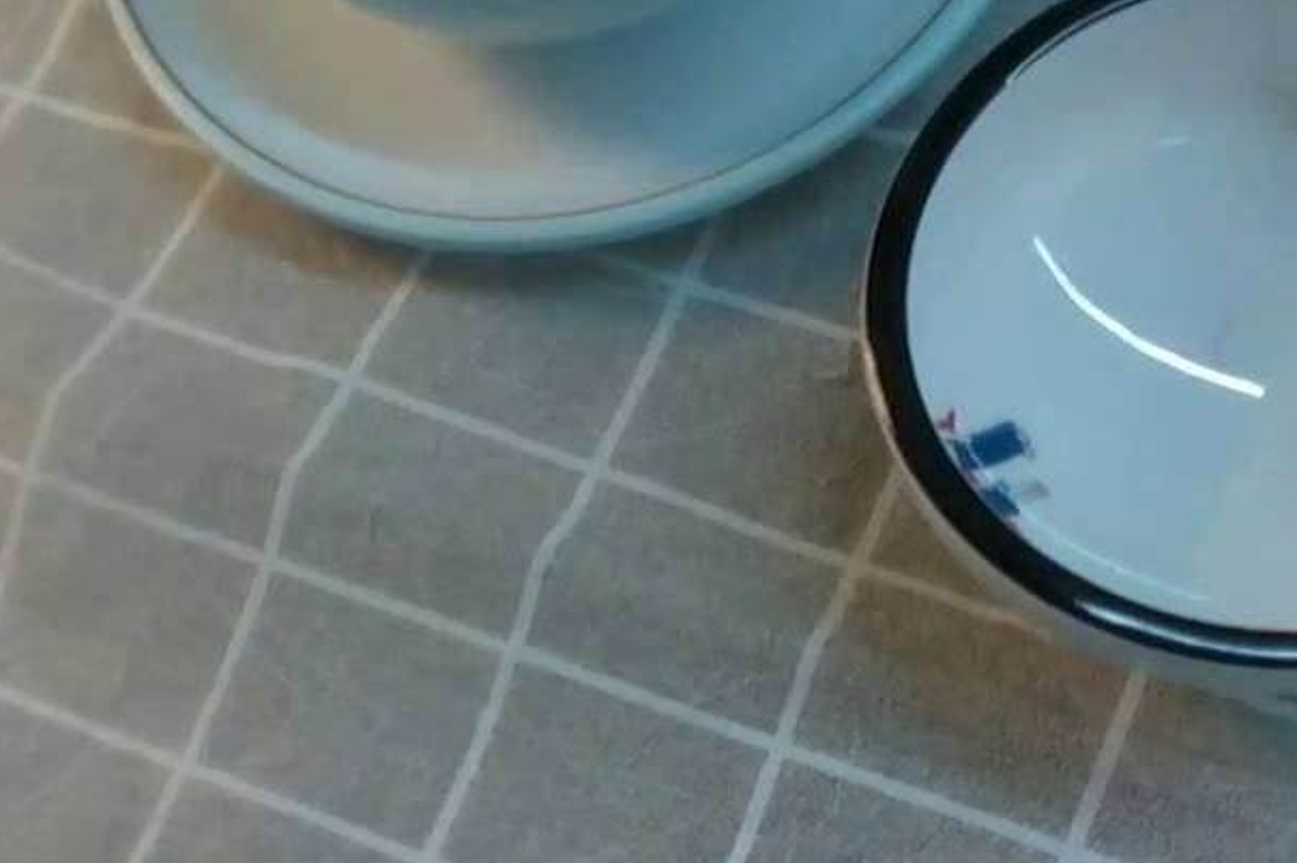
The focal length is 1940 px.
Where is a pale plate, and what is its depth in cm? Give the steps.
Pixel: (447, 144)
Edge pixels: (142, 70), (930, 70)
Apparent span = 930 - 142 = 788 px
Actual span ≈ 14.6 cm
Distance = focal length * actual span / apparent span = 1940 * 14.6 / 788 = 35.9 cm
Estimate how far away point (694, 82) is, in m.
0.35
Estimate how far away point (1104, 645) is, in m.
0.27
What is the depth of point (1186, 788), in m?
0.31
